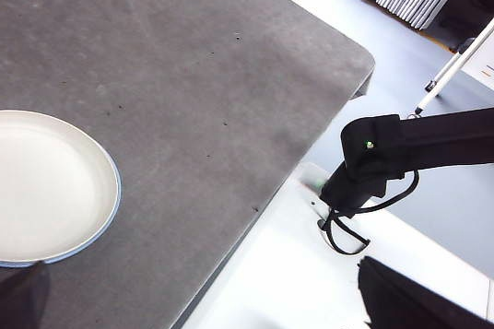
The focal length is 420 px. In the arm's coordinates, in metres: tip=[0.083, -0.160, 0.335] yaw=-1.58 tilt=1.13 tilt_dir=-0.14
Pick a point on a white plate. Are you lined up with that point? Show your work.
White plate: at (10, 183)
Spot straight below the gripper: below the picture
Gap right in the picture ≈ -0.151 m
Gap up in the picture ≈ 0.257 m
Picture right, in the arm's axes = (cos(yaw), sin(yaw)) = (cos(-1.58), sin(-1.58)) = (-0.009, -1.000)
Picture up, in the arm's axes = (-sin(yaw), cos(yaw)) = (1.000, -0.009)
Move = gap right × picture right + gap up × picture up = -0.151 × (-0.009, -1.000) + 0.257 × (1.000, -0.009) = (0.258, 0.149) m
Target = tip + move = (0.083, -0.160) + (0.258, 0.149) = (0.341, -0.011) m
Distance to move = √(0.258² + 0.149²) = 0.298 m
Lined up (within 0.02 m)? 0.298 ≥ 0.02, so no
